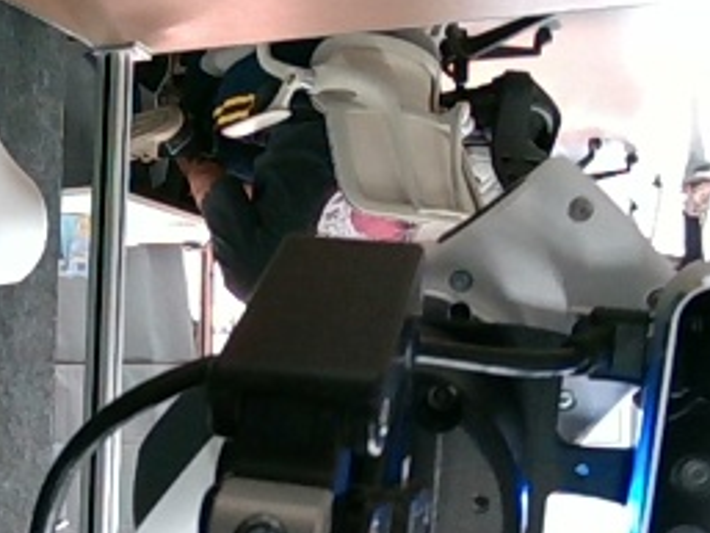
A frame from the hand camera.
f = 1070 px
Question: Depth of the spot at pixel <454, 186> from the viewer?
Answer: 2.56 m

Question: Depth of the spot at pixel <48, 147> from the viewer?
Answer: 1.52 m

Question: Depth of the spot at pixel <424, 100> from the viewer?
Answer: 2.64 m

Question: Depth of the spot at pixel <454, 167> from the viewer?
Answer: 2.59 m

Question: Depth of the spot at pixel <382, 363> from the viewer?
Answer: 0.17 m

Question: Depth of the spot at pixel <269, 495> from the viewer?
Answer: 0.15 m

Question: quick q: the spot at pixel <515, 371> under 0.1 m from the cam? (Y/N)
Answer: N

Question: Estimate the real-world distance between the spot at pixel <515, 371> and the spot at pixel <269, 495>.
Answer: 0.11 m

